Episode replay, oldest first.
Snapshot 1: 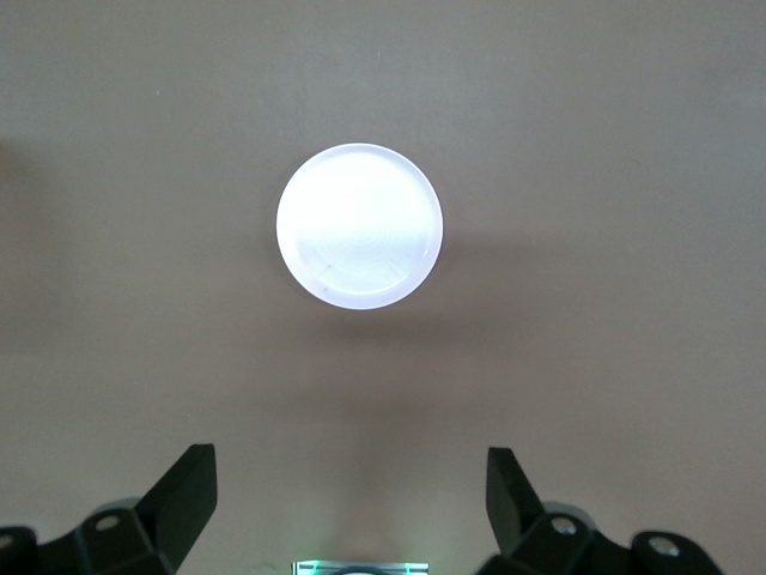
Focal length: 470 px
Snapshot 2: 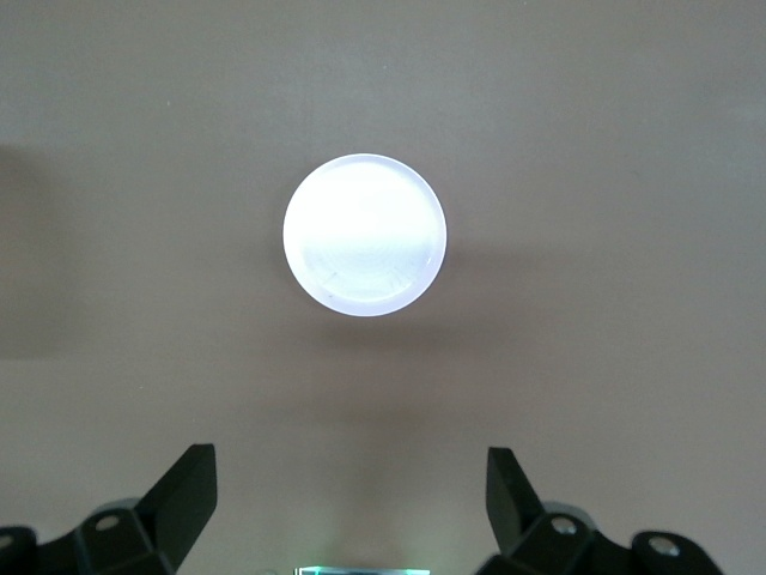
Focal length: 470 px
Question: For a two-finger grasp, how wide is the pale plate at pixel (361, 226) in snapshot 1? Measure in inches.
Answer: 7.4 inches

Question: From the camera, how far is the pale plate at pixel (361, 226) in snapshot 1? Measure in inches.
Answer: 20.8 inches

